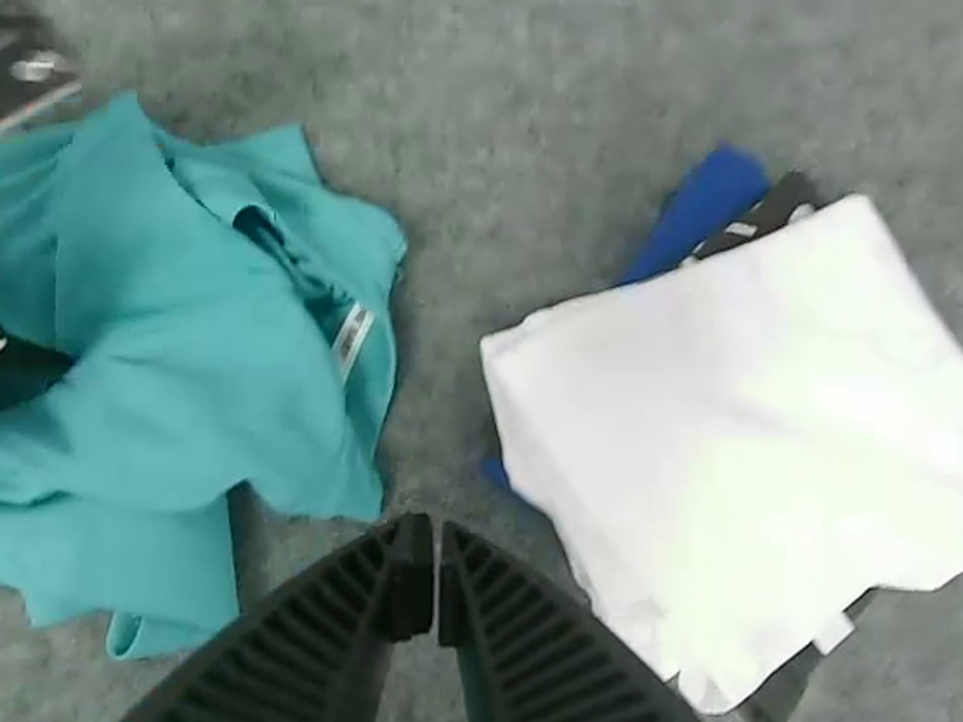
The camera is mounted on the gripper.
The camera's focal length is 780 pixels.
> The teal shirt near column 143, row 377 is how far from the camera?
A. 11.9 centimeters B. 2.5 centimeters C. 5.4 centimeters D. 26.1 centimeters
D
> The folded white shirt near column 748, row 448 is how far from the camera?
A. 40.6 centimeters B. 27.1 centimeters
B
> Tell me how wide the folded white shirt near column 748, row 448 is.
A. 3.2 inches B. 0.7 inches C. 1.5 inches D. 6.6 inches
D
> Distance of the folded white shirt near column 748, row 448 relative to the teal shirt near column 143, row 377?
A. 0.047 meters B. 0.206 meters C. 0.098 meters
B
